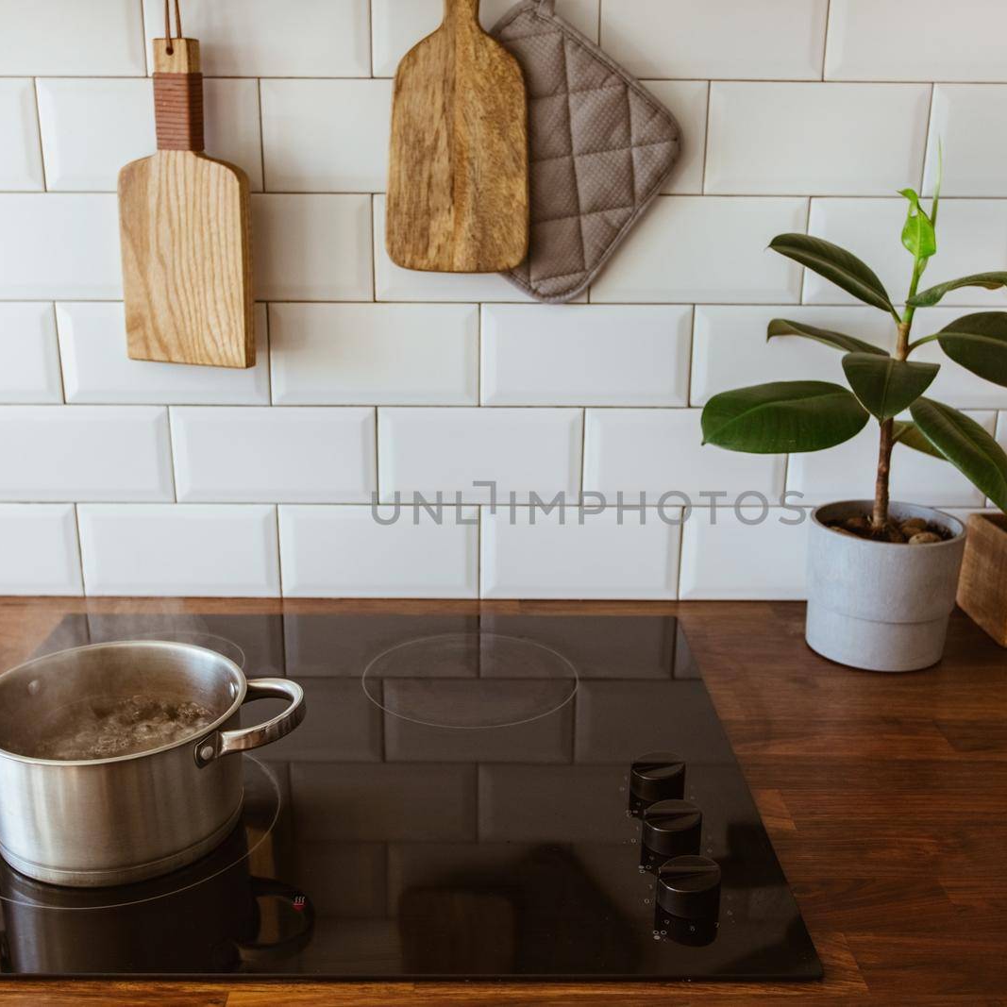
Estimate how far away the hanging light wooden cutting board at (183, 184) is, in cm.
98.4
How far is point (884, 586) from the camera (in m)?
0.968
